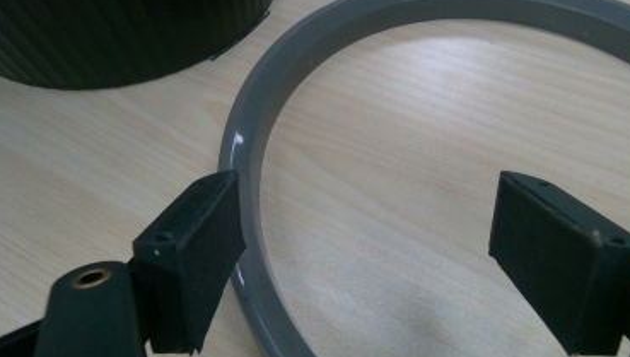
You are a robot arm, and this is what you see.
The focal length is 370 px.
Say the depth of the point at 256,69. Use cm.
17.2 cm.
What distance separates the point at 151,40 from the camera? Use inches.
7.1 in.
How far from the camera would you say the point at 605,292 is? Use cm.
6.0 cm.
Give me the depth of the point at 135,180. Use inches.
6.6 in.
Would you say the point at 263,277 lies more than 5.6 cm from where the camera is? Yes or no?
Yes.
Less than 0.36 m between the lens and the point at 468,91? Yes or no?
Yes.
